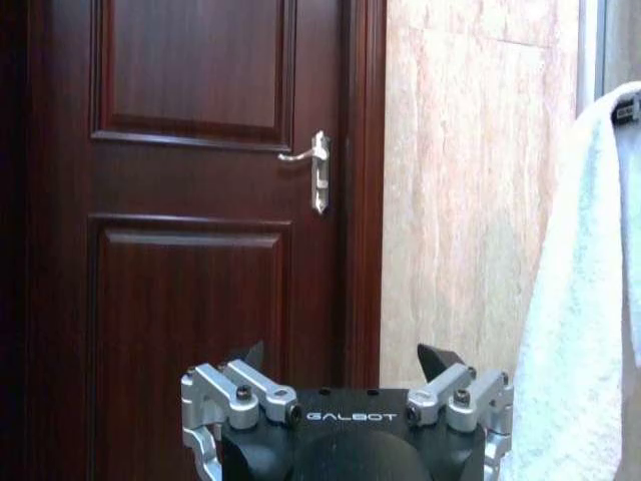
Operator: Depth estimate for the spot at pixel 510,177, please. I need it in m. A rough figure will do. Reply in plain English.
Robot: The estimated depth of the spot at pixel 510,177 from the camera is 0.77 m.
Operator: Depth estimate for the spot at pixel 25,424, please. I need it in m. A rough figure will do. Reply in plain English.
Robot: The estimated depth of the spot at pixel 25,424 from the camera is 0.69 m.
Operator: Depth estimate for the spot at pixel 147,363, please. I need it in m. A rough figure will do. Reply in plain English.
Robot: The estimated depth of the spot at pixel 147,363 from the camera is 0.73 m.
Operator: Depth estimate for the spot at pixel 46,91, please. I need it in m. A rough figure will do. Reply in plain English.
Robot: The estimated depth of the spot at pixel 46,91 from the camera is 0.69 m.
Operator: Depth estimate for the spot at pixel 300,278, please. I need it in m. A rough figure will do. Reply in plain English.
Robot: The estimated depth of the spot at pixel 300,278 from the camera is 0.79 m.
